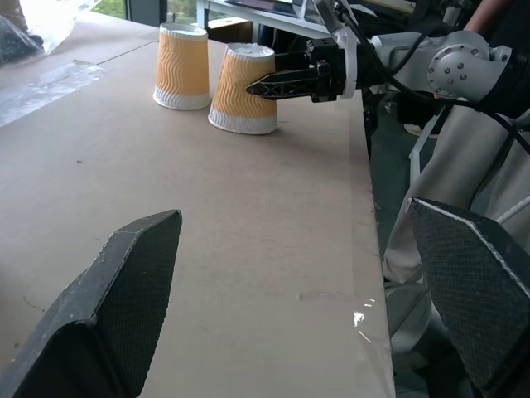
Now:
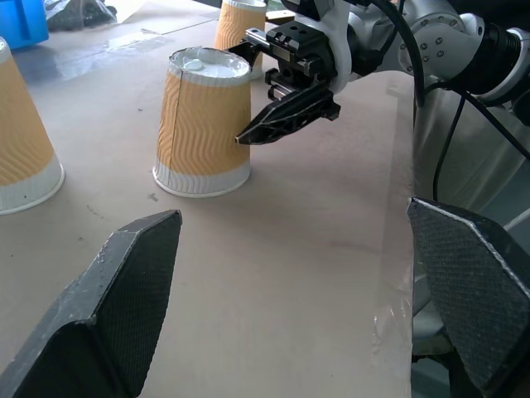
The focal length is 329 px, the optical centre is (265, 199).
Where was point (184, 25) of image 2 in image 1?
[121, 50]
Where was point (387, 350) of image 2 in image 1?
out of view
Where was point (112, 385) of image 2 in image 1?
on the gripper
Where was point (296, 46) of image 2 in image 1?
moved
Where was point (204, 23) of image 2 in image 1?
[145, 46]
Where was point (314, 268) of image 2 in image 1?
[287, 330]
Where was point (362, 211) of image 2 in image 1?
[329, 252]
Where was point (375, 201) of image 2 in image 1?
[340, 237]
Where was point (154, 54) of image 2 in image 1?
[91, 89]
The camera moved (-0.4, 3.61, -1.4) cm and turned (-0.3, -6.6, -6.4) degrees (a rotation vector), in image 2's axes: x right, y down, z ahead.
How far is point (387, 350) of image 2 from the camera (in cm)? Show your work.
In image 1: out of view, so can't triangulate
Depth ≈ 17.1 cm
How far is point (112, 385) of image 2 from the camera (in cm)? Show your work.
In image 1: it moves with the camera, so can't triangulate
Depth ≈ 6.2 cm
